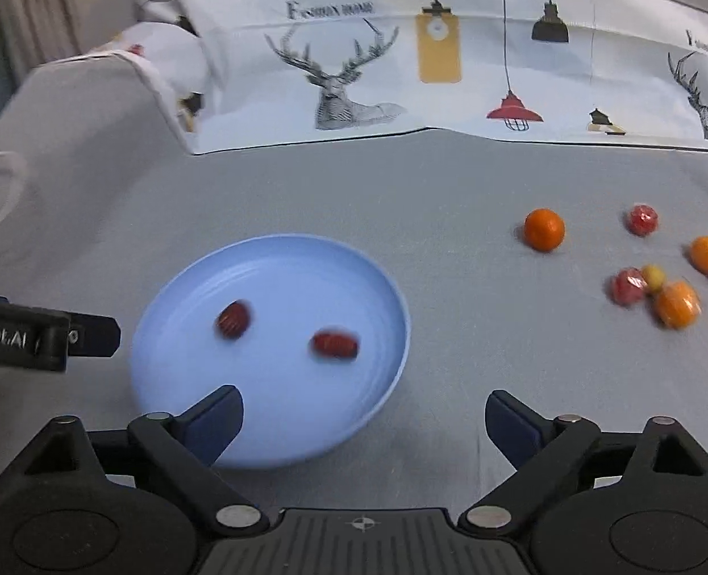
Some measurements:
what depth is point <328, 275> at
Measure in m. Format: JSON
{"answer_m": 0.335}

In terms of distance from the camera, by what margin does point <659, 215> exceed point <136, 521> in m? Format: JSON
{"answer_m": 0.322}

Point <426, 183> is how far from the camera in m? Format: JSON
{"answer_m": 0.431}

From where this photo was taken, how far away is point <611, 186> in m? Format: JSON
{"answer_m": 0.410}

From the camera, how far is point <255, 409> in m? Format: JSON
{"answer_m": 0.265}

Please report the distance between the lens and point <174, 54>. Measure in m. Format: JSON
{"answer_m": 0.489}

